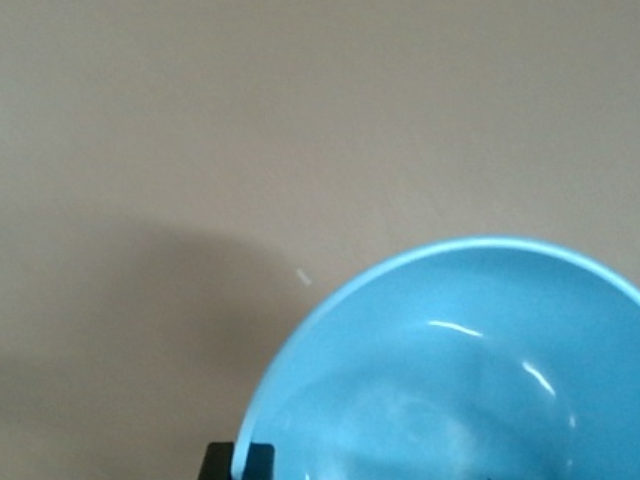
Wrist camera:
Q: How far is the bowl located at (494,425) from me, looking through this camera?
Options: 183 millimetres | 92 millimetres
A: 183 millimetres
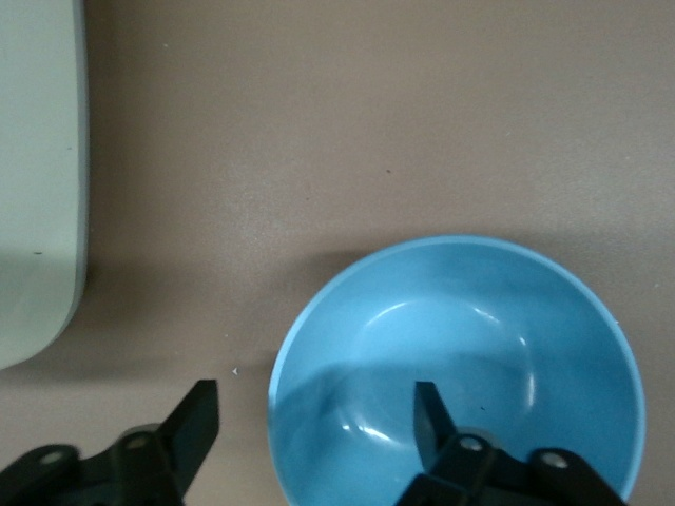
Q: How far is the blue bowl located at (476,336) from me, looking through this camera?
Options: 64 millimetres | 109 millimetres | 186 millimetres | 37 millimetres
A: 186 millimetres
